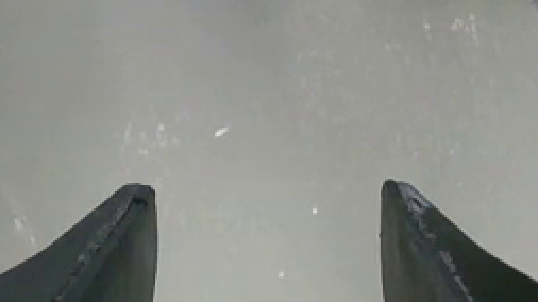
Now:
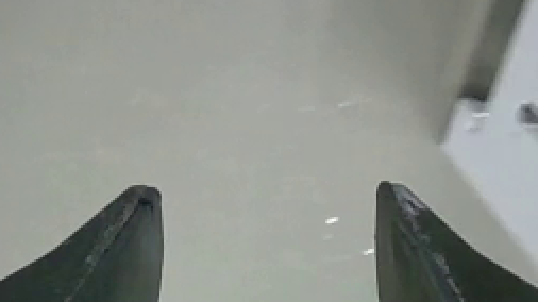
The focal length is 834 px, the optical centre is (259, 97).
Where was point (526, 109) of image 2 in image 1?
out of view
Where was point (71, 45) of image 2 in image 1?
out of view
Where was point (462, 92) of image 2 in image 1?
out of view
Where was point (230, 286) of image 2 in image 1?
out of view
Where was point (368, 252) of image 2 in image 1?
out of view
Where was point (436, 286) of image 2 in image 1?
on the gripper
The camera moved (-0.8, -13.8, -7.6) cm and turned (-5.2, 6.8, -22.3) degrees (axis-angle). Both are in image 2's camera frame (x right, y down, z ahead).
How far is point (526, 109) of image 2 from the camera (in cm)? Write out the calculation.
Match in image 1: out of view, so can't triangulate
Depth by eye ≈ 25.1 cm
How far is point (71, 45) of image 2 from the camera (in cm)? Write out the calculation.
Match in image 1: out of view, so can't triangulate
Depth by eye ≈ 25.1 cm
